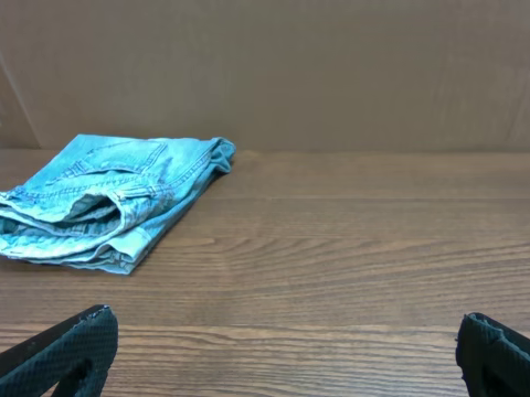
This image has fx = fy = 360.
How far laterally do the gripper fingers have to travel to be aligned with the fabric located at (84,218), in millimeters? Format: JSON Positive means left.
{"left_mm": 209}
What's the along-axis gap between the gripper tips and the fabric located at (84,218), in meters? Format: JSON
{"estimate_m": 0.24}
